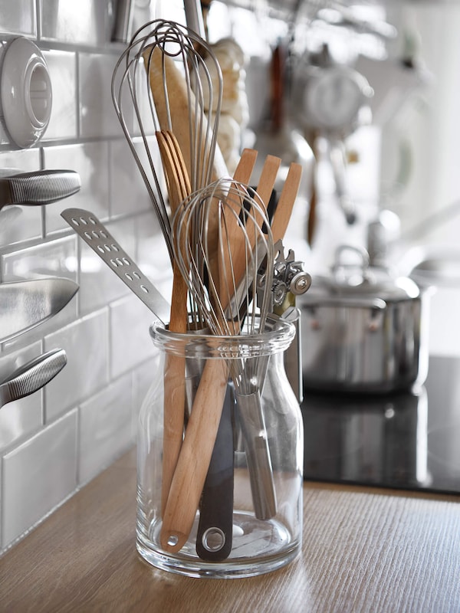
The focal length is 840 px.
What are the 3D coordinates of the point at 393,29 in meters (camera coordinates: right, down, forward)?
(0.43, -0.73, 2.22)

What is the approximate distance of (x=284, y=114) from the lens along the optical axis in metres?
1.29

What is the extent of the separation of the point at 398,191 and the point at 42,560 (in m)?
1.82

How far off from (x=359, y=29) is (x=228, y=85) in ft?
3.31

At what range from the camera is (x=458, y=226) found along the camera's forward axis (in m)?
2.64

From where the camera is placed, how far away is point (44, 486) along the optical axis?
0.66m

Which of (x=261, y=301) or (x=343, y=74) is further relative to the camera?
(x=343, y=74)

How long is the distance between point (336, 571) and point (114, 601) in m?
0.16

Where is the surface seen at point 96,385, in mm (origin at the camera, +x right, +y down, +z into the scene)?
(-118, 70, 745)

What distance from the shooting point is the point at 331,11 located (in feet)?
5.08

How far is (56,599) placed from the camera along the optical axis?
54 centimetres

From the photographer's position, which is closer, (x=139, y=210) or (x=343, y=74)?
(x=139, y=210)

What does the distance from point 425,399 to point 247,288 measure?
0.51m

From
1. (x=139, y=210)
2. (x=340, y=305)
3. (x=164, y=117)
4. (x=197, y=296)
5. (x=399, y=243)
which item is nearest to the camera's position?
(x=197, y=296)

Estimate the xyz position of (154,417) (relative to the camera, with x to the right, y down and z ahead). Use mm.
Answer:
(-53, 79, 592)

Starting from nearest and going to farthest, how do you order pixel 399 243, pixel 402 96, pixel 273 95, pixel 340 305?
pixel 340 305 < pixel 273 95 < pixel 402 96 < pixel 399 243

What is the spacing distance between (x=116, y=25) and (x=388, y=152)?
1924 millimetres

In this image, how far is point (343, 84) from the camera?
1.28 m

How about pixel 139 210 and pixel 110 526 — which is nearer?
pixel 110 526

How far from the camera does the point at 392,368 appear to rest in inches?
38.8

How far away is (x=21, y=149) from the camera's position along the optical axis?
1.91 feet

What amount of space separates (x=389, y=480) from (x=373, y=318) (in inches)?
10.3

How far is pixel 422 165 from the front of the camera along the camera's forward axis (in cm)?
260
